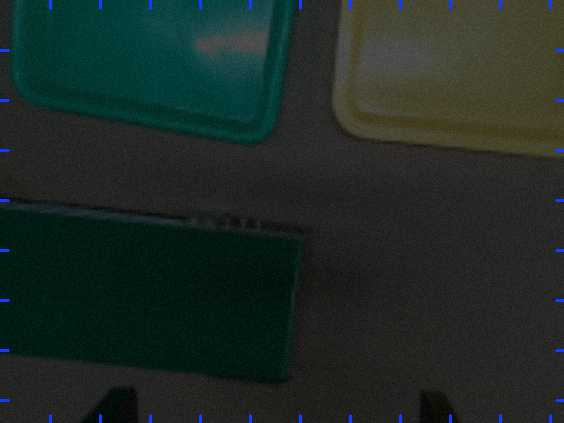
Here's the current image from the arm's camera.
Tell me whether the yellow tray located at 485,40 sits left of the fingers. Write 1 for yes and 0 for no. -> 0
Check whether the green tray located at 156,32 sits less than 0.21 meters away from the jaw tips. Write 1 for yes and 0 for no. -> 0
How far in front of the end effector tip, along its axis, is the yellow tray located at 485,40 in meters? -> 0.329
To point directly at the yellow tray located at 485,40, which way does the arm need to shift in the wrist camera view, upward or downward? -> up
